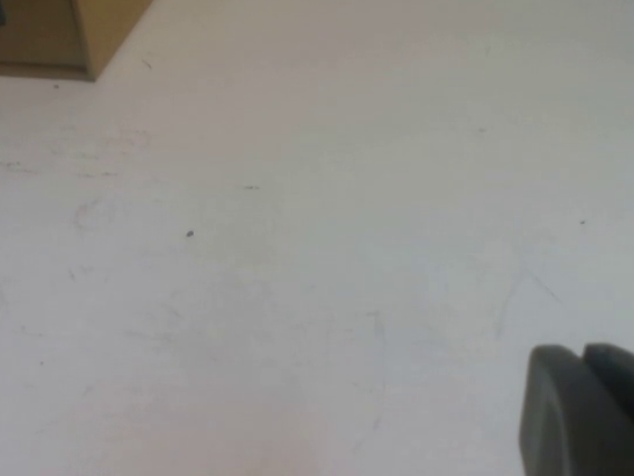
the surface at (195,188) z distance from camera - 0.366m
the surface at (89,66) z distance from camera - 0.455m
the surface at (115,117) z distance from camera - 0.423m
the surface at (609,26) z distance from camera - 0.505m
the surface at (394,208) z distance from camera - 0.351m
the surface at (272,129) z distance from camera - 0.408m
